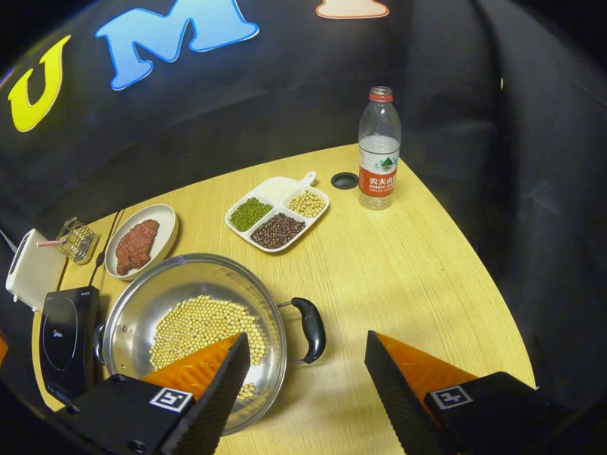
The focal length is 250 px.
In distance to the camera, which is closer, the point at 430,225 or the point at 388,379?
the point at 388,379

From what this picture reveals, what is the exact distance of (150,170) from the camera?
0.523 metres

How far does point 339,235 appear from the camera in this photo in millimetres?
378

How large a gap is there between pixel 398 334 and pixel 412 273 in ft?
0.326

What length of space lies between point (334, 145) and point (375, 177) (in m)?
0.282

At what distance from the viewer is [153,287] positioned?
0.304m

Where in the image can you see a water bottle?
(378, 149)

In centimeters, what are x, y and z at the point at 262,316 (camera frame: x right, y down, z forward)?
(-5.2, 12.6, 28.0)

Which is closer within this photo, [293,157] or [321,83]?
[321,83]

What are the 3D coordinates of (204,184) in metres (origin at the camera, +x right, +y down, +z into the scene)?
(-0.252, -0.125, 0.574)

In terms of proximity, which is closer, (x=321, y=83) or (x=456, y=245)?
(x=456, y=245)

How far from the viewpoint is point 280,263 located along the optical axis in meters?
0.359

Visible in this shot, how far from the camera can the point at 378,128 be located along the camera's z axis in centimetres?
29.9

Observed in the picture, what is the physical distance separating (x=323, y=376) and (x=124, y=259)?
44.9 cm

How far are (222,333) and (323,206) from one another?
11.03 inches

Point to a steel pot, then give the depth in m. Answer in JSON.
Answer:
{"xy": [177, 282], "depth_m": 0.317}

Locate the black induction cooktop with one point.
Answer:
[63, 336]

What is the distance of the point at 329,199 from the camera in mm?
447

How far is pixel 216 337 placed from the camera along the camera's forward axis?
0.283 m

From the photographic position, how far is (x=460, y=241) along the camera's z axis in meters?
0.321
